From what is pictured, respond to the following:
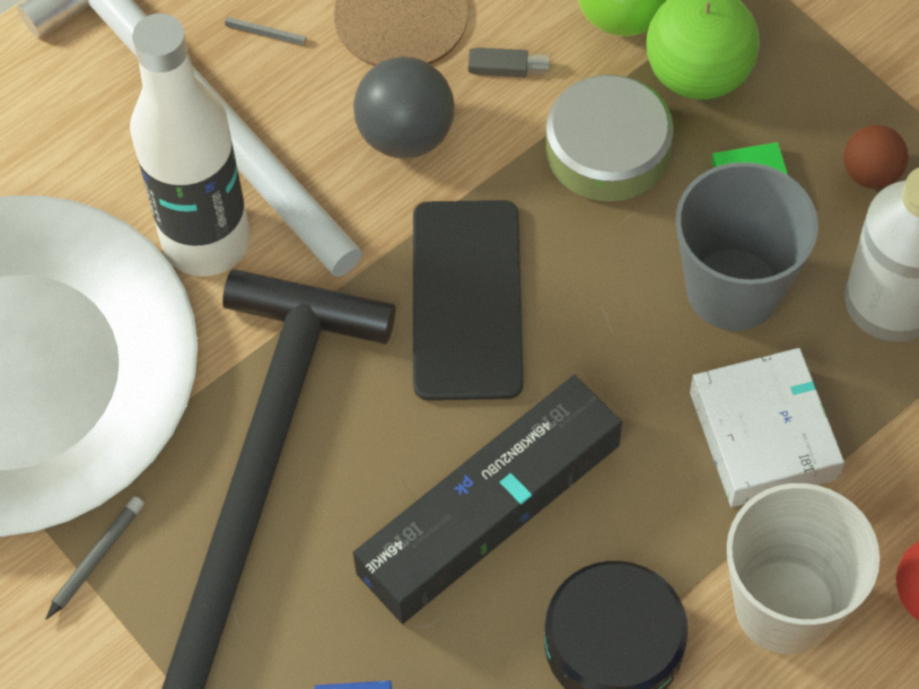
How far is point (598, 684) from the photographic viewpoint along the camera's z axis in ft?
4.155

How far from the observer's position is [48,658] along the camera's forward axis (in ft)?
4.321

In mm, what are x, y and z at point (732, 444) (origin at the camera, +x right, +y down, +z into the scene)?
(170, 62, 1345)

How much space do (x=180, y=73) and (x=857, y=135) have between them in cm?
46.2

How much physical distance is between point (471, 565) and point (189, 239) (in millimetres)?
281

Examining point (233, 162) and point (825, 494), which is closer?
point (825, 494)

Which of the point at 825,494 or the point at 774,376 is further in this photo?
the point at 774,376

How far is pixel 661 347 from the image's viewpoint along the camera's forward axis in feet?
4.620

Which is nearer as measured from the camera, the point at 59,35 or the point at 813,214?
the point at 813,214

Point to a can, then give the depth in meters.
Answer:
(615, 629), 1.282 meters

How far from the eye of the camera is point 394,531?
1.309 metres

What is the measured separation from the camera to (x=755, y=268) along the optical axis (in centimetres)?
143.0

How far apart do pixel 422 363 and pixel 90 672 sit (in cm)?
28.6

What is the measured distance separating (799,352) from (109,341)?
1.466 feet

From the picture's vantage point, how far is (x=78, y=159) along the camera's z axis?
58.45 inches

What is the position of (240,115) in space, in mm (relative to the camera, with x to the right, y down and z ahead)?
(-152, -159, 1499)

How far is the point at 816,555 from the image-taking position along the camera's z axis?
4.321 feet

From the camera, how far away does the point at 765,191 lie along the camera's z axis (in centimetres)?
138.4
